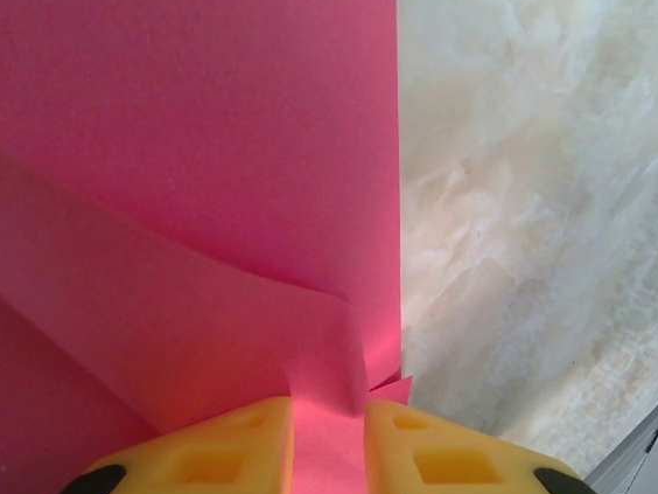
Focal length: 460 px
1. Using depth, how far is the spot at pixel 617,308 from the spot at pixel 298,381?
20.9cm.
2. Depth comparison between the spot at pixel 526,245 and the spot at pixel 379,99: which is farther?
The spot at pixel 526,245.
3. Distance, the spot at pixel 309,289 to the spot at pixel 379,99?
3.7cm.
4. For the spot at pixel 309,289 and the spot at pixel 644,123, which is farther from the camera?
The spot at pixel 644,123.
5. Could you work out the distance between the spot at pixel 243,60 and the spot at pixel 644,123?
15.7cm.
